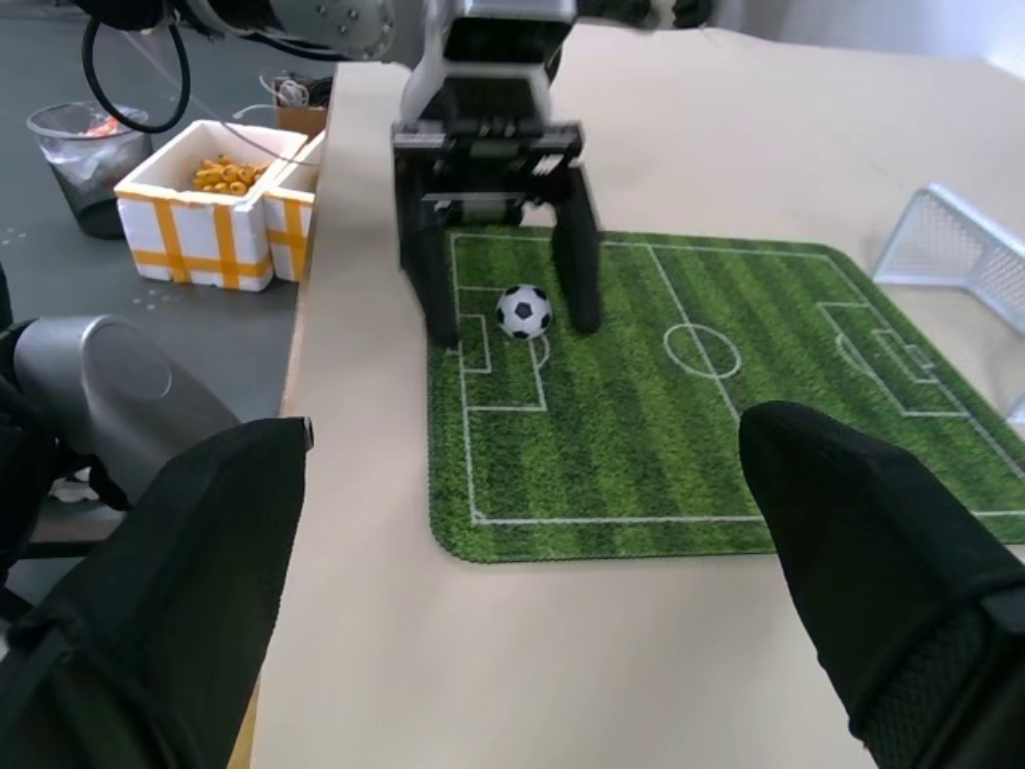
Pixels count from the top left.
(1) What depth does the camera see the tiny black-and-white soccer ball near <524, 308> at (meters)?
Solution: 0.247 meters
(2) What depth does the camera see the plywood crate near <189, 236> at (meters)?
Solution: 1.446 meters
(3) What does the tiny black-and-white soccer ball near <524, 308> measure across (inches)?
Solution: 0.8 inches
